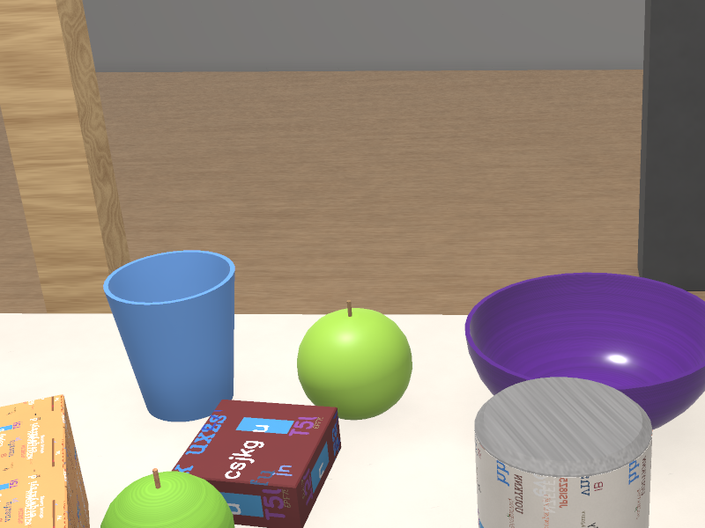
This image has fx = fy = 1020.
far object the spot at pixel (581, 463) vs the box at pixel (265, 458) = box at pixel (265, 458)
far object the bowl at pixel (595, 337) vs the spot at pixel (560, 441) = bowl at pixel (595, 337)
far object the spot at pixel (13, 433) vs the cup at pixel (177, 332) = cup at pixel (177, 332)
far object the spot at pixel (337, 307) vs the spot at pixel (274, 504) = spot at pixel (337, 307)
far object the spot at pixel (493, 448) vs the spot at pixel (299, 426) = spot at pixel (299, 426)
